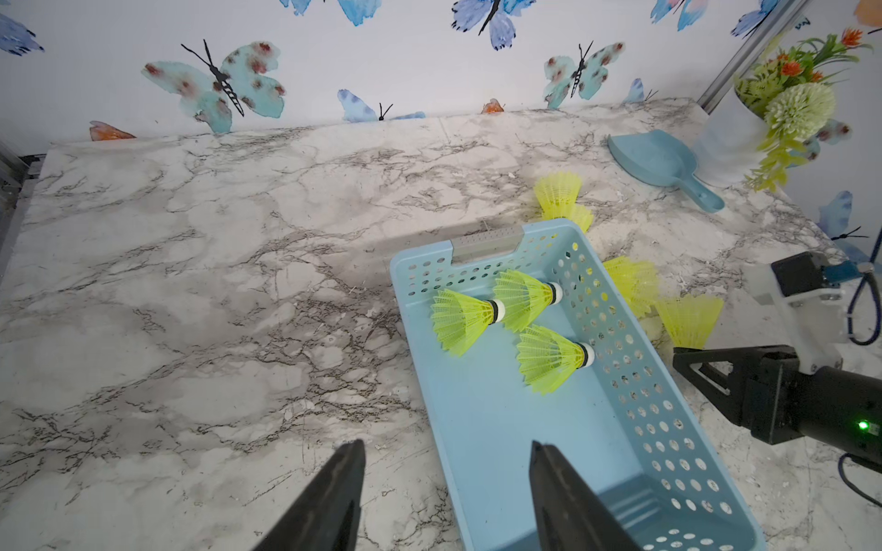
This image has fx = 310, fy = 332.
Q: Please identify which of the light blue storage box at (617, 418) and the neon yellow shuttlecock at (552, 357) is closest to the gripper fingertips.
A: The neon yellow shuttlecock.
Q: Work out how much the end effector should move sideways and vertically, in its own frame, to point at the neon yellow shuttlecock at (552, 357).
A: 11.1 cm to the right, then 12.2 cm down.
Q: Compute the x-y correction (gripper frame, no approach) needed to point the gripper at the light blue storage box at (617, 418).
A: 18.1 cm to the right, then 18.0 cm down.
